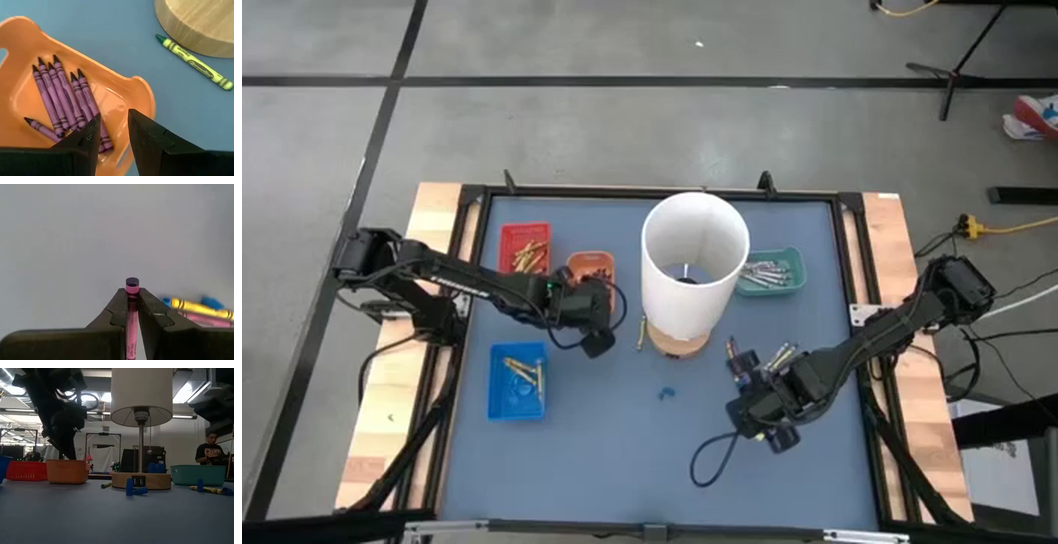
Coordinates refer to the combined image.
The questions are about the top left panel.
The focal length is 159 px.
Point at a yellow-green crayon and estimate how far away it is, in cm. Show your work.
Pixel: (194, 62)
Opposite edges: (155, 35), (232, 88)
Apparent span = √((232 - 155)² + (88 - 35)²) = 93 px
Physical span ≈ 9.2 cm
Depth = focal length · physical span / apparent span = 159 · 9.2 / 93 = 15.7 cm
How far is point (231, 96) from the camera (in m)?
0.16
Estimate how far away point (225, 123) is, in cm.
15.3
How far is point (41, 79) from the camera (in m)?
0.18
